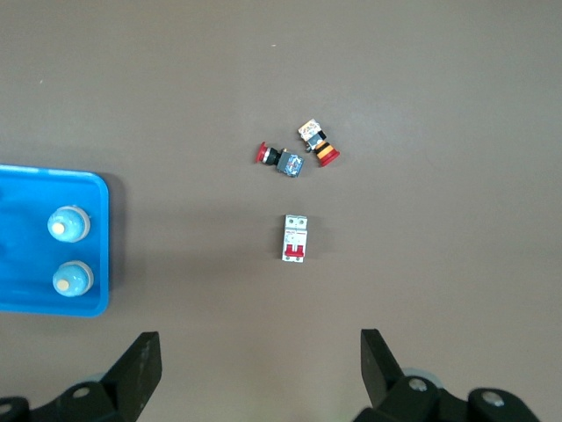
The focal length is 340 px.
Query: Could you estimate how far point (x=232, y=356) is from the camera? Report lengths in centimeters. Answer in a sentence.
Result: The camera is 66.0 cm from point (x=232, y=356).
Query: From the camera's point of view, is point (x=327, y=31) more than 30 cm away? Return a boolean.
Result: True
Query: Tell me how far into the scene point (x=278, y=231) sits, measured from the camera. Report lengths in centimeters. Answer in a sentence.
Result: It's roughly 62.1 cm from the lens.
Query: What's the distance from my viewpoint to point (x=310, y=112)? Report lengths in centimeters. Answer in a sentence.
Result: Point (x=310, y=112) sits about 58.9 cm away.
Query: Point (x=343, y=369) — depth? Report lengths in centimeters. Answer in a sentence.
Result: I'd estimate 66.4 cm.
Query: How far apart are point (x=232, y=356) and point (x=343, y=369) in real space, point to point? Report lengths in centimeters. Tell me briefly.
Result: approx 22.0 cm
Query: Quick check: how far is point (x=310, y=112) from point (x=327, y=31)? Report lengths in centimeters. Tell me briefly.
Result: Approximately 13.7 cm.
